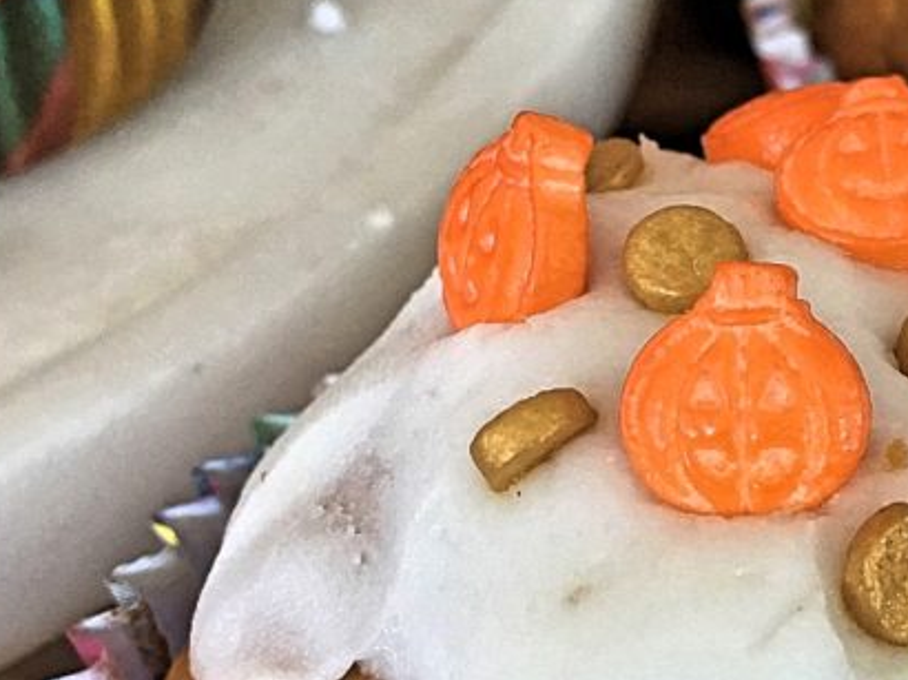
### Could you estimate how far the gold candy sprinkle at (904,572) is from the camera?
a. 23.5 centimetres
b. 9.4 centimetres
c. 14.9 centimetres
c. 14.9 centimetres

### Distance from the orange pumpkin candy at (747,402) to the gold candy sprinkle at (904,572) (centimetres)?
1.0 centimetres

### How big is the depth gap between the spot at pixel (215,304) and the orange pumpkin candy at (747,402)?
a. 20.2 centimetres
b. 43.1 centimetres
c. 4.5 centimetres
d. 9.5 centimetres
c. 4.5 centimetres

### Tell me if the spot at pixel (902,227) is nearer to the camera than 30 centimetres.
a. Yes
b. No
a. Yes

